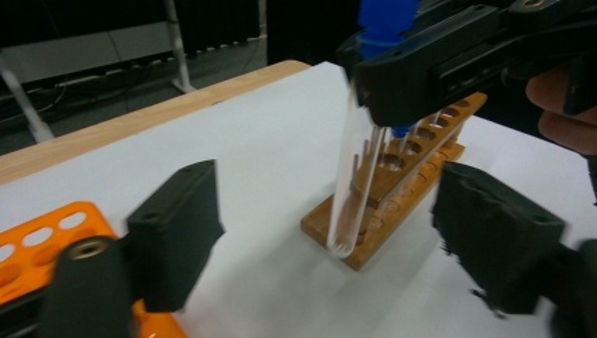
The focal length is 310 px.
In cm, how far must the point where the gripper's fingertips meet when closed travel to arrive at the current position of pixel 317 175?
24.5

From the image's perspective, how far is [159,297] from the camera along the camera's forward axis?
2.87 inches

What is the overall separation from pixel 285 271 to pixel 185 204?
0.200 meters

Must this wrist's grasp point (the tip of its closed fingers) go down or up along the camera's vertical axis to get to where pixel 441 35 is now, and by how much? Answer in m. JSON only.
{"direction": "up", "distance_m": 0.044}

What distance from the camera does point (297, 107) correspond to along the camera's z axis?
480 mm

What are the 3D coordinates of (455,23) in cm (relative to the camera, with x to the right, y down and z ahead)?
(4.4, -4.1, 8.5)

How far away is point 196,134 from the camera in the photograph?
1.345 feet

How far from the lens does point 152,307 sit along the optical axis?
74mm

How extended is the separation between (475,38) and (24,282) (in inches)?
10.55

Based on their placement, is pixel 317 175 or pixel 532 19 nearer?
pixel 532 19

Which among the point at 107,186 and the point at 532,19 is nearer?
the point at 532,19

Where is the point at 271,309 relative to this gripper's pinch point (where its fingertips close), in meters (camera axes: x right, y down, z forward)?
(-0.031, 0.100, 0.121)

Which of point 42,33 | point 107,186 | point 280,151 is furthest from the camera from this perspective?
point 42,33

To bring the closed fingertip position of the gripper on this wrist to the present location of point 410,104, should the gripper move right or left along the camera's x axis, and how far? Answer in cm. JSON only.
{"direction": "right", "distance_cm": 2.4}

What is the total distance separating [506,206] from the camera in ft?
0.223

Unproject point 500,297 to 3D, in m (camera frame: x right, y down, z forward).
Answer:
(0.046, 0.029, 0.069)

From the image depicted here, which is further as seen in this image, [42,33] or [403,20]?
[42,33]

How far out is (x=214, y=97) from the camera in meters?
0.538

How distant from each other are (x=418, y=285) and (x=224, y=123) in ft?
1.047

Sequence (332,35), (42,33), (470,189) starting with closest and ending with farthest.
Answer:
(470,189), (332,35), (42,33)

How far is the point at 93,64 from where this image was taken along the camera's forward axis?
1.471 metres

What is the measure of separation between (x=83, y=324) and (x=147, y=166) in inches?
13.40

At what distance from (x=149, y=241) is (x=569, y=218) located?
0.413 metres

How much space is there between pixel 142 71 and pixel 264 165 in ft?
6.753

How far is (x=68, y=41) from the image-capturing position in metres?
1.353

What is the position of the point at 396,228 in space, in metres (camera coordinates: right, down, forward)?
(0.096, 0.058, 0.301)

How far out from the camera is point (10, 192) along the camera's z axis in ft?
1.026
